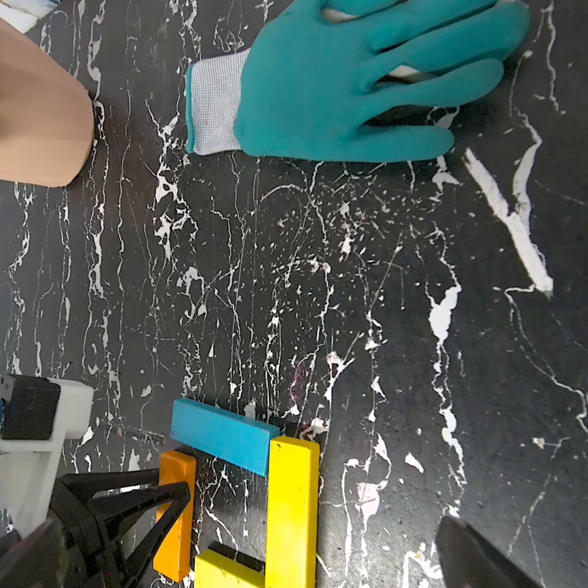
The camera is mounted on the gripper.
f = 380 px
Is the glove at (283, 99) positioned to the left or right of the gripper in this frame?
right

Is the orange block at (177, 466) on the gripper's right or left side?
left

